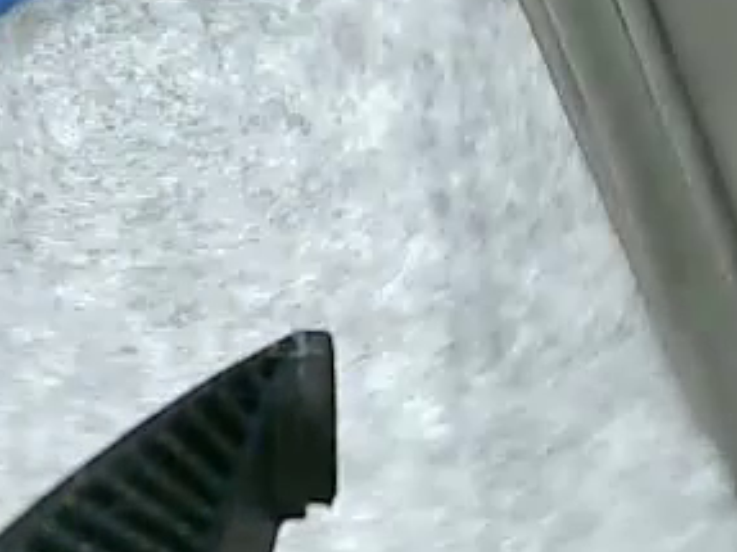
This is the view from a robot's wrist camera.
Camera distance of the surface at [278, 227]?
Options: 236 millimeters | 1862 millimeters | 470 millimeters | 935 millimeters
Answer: 236 millimeters
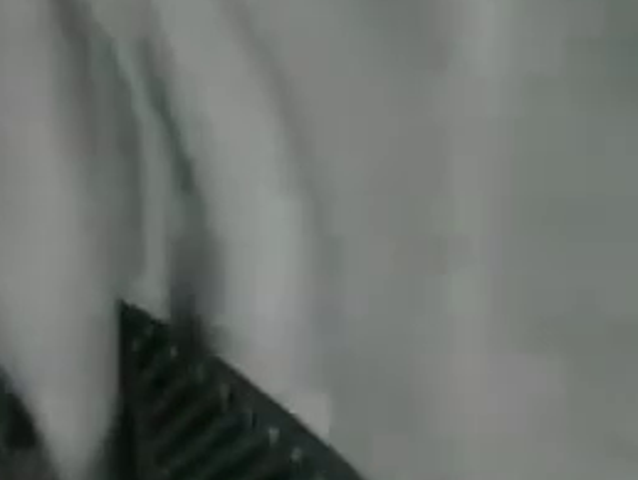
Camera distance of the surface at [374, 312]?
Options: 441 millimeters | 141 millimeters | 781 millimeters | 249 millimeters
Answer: 141 millimeters
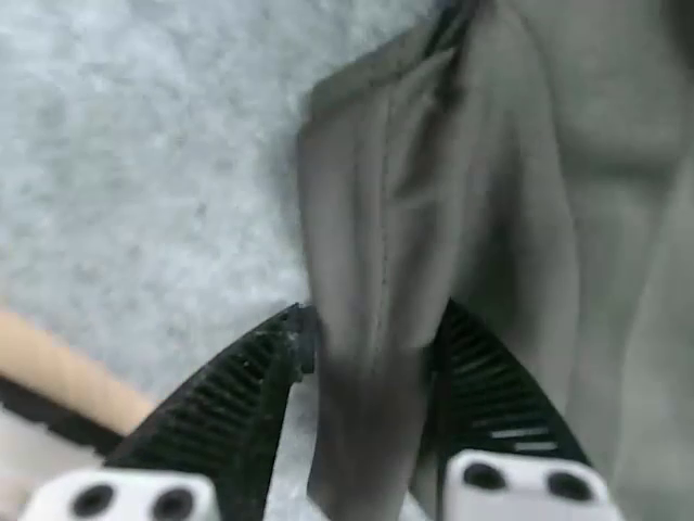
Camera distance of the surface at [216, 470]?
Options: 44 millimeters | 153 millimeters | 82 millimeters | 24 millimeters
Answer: 82 millimeters
